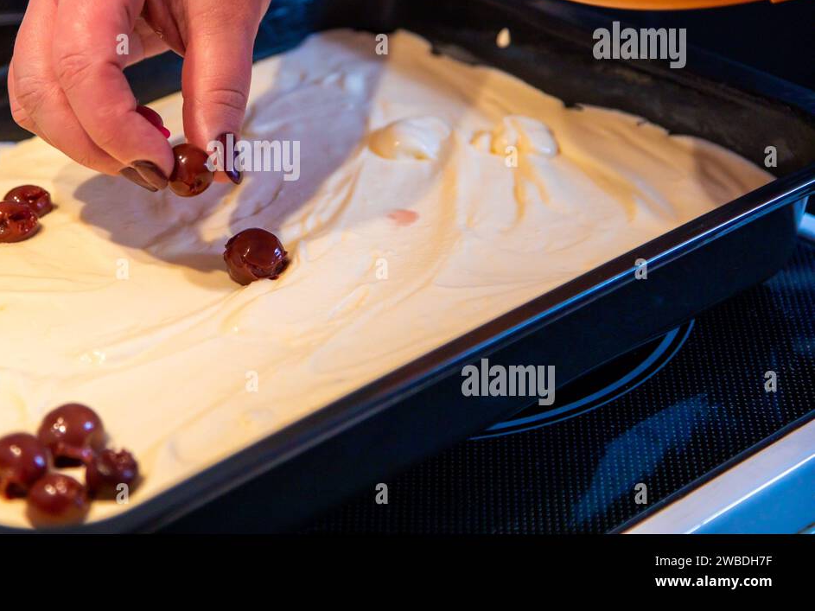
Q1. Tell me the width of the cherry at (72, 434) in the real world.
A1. 2.0 cm

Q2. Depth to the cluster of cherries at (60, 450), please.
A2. 56.6 cm

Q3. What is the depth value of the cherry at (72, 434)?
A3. 56.7 cm

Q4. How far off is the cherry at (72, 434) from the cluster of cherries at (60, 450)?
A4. 0.6 cm

